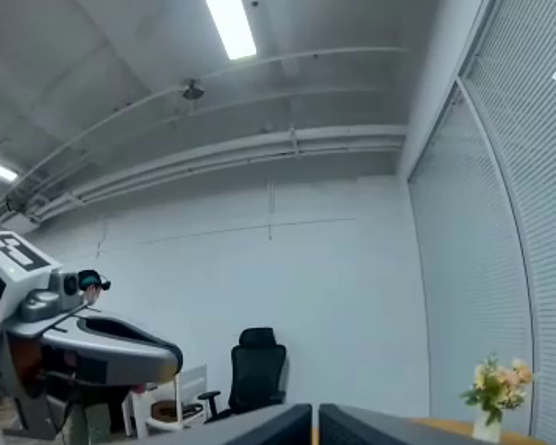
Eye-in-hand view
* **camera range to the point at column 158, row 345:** 17.1 cm.
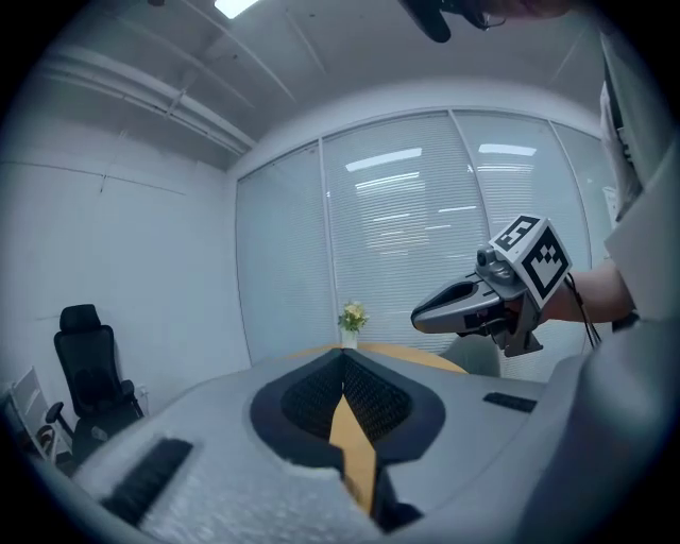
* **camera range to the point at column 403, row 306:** 101.7 cm.
